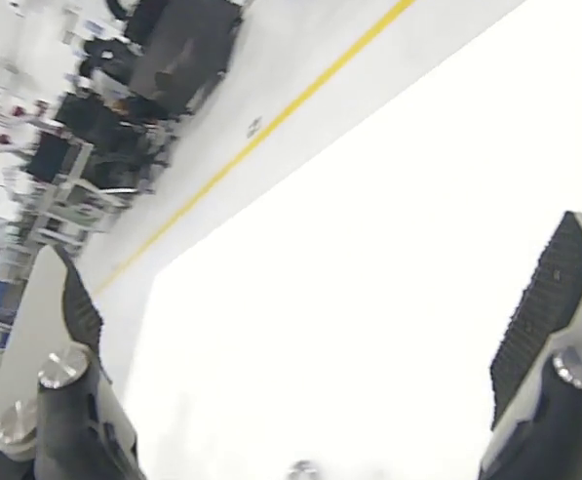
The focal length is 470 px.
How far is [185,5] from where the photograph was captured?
379.9 centimetres

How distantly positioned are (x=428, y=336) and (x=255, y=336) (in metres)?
0.239

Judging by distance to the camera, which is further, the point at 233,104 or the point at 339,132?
the point at 233,104

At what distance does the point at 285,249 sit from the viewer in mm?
524

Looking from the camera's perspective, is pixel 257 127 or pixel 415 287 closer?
pixel 415 287

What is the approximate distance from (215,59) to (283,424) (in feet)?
13.015

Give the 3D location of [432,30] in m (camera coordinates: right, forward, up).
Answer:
(0.517, 1.629, 0.750)

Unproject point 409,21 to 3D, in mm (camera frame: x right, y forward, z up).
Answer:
(478, 1781, 855)

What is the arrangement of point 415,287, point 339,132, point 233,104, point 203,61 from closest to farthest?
point 415,287 < point 339,132 < point 233,104 < point 203,61

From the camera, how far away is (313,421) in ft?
1.271

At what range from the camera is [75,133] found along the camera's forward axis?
4.330 meters

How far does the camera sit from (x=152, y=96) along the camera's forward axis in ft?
13.565

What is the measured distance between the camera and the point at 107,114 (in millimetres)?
4386

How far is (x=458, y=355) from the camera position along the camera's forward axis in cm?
29.4

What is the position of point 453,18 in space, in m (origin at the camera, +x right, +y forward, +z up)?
(0.566, 1.549, 0.759)

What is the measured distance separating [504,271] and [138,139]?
466.1cm

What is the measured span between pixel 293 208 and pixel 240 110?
285.9 cm

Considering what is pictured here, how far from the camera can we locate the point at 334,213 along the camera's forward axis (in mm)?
463

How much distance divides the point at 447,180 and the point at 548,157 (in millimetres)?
77

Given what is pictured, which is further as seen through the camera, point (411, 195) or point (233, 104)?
point (233, 104)

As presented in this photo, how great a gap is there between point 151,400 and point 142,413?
0.035 m

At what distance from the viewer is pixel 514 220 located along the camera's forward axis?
0.955ft

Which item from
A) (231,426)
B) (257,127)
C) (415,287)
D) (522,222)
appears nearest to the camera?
(522,222)
